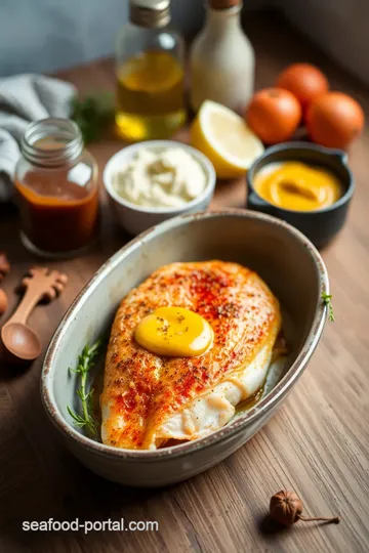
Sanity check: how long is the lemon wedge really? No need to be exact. 66mm
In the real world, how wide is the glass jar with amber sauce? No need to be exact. 63mm
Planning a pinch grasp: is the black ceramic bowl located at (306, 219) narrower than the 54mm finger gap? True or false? false
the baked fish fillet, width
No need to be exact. 105mm
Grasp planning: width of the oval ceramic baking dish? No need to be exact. 159mm
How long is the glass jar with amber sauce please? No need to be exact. 109mm
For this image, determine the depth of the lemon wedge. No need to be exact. 942mm
